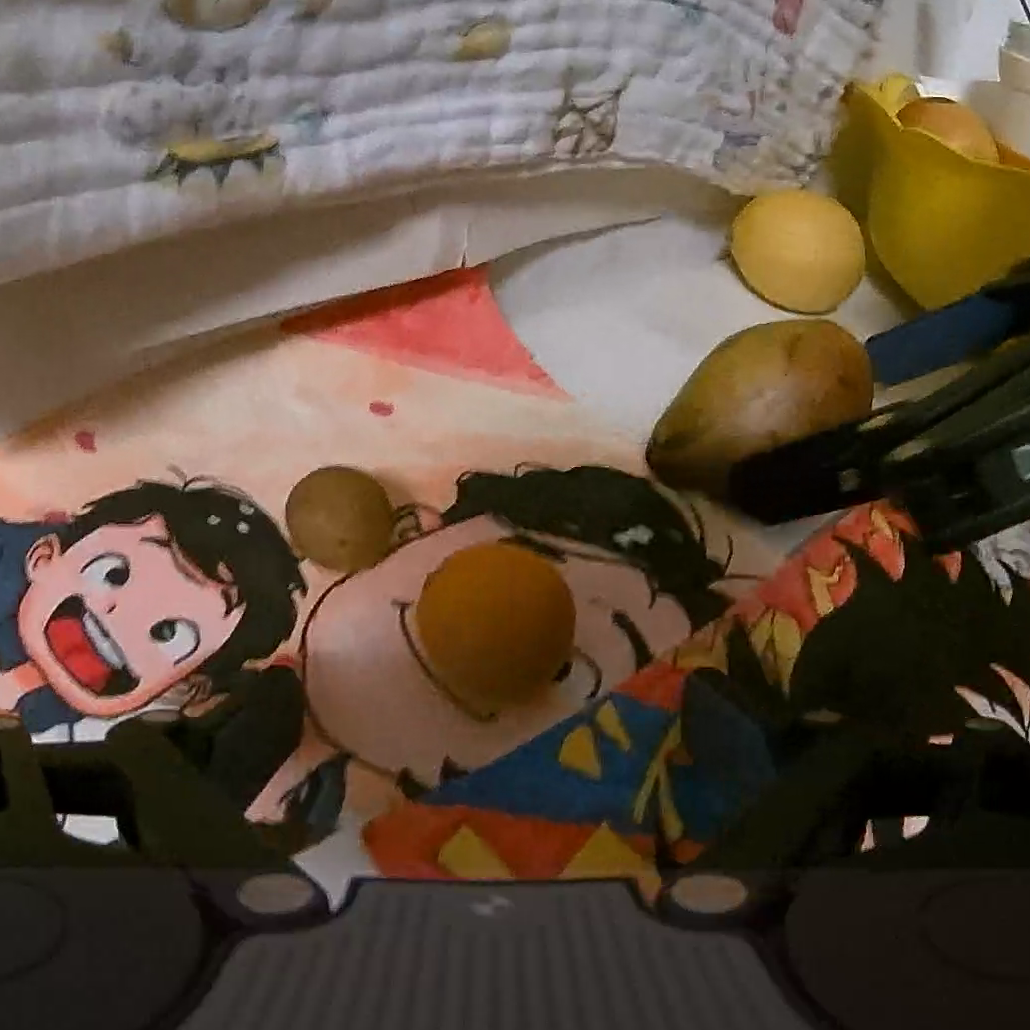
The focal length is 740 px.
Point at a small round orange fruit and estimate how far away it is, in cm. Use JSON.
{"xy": [494, 615], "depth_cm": 15.3}
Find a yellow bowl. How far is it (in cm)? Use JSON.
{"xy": [948, 223], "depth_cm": 26.2}
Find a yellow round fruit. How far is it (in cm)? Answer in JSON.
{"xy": [798, 250], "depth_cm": 28.6}
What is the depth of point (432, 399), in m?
0.240
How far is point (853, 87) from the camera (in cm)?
27.4
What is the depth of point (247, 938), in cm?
5.0
